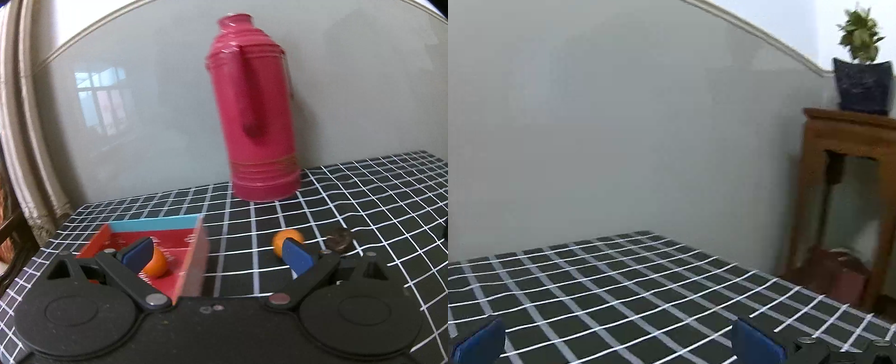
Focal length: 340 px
1. Estimate the camera's range to the point at (x=840, y=245). I need it in inches.
about 48.0 in
2. how far is it the wooden stand at (x=851, y=194) to the potted plant at (x=862, y=69)
I need it in inches.
about 19.9 in
3. At what distance from the camera does the wooden stand at (x=851, y=194) appear (inches)?
about 46.8 in
4. Calculate the distance from the point at (x=534, y=316) to the point at (x=658, y=257). I need it in inches.
about 9.9 in
5. Guess how far the potted plant at (x=862, y=69) is from the lens. I need it in inches.
about 33.9 in
6. how far the point at (x=526, y=220) from the point at (x=482, y=302)
I need it in inches.
about 8.5 in
